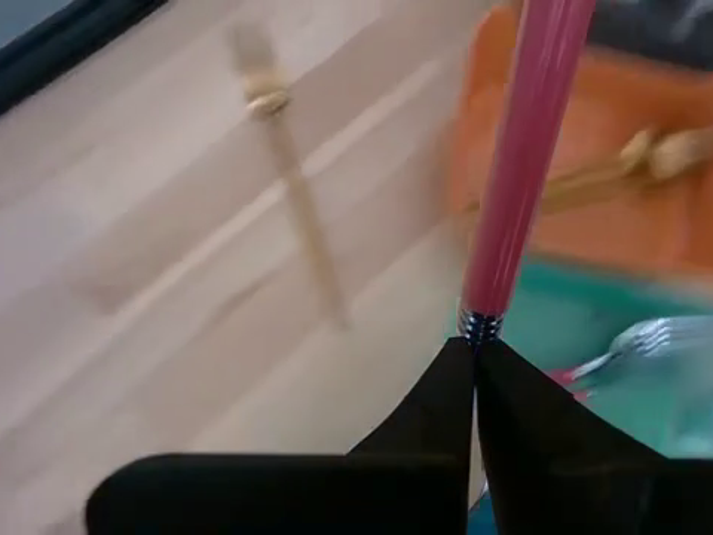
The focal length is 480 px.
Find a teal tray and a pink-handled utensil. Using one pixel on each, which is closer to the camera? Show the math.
Teal tray: at (679, 400), depth ≈ 34.5 cm
Pink-handled utensil: at (554, 21), depth ≈ 8.1 cm
Depths: 8.1 < 34.5
Closer: pink-handled utensil
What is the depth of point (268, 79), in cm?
33.2
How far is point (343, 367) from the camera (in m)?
0.319
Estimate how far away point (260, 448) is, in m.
0.307
